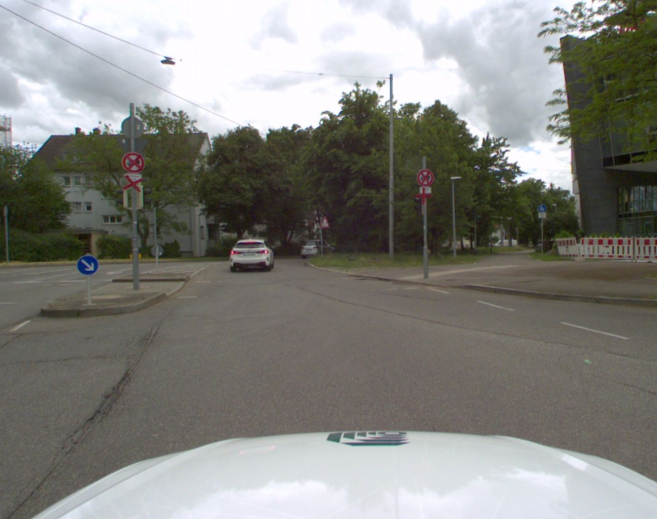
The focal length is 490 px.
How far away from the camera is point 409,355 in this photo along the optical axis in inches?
237

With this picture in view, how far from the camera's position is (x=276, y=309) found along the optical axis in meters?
10.4

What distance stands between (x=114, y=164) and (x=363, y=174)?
3114cm

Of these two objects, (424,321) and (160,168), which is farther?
(160,168)

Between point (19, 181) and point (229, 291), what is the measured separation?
27942 millimetres

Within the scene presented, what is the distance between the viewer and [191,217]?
5380 centimetres

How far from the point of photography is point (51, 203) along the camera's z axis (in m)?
36.4

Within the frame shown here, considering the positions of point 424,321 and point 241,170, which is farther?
point 241,170

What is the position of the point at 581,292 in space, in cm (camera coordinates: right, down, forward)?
(605, 77, 1126)

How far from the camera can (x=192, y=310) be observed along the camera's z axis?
1061cm

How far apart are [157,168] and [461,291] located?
37591 millimetres

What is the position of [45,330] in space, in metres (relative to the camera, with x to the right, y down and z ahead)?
(-4.77, 1.19, 8.69)

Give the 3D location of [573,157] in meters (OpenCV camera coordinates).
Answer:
(18.70, -7.63, 35.68)

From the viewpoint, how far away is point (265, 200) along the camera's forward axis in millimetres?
47688

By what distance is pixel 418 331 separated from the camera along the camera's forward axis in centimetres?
750

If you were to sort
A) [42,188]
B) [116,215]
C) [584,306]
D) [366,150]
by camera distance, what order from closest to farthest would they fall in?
[584,306] < [366,150] < [42,188] < [116,215]

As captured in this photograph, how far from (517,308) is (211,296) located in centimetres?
774

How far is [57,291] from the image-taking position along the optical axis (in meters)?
14.9

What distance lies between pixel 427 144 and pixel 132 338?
810 inches

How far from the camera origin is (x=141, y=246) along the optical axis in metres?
54.2

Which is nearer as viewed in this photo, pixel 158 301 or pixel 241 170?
pixel 158 301

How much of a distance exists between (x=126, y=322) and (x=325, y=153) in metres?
23.9

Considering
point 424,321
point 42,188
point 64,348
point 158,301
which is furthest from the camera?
point 42,188
